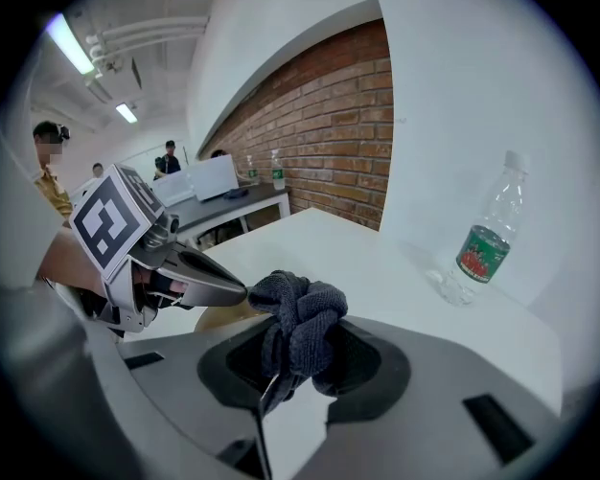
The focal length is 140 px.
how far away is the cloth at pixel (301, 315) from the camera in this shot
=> about 8.4 centimeters
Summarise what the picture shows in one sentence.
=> A gripper holds a bunched dark knitted cloth over a white table with a clear labelled bottle on it, while another gripper bearing a black-and-white marker cube is at the left and people are in the background.
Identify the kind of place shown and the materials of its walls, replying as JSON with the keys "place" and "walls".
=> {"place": "indoor room", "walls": ["white painted wall", "red-brown brick"]}
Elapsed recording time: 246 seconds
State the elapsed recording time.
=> 246 seconds
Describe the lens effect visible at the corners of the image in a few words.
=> Fisheye distortion with dark corners
